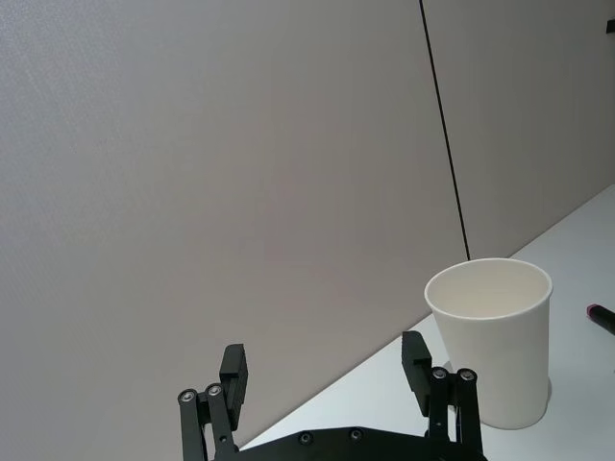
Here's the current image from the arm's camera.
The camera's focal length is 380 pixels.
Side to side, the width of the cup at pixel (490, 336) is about 7.4 cm.
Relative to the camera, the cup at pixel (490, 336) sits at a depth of 26.4 cm.
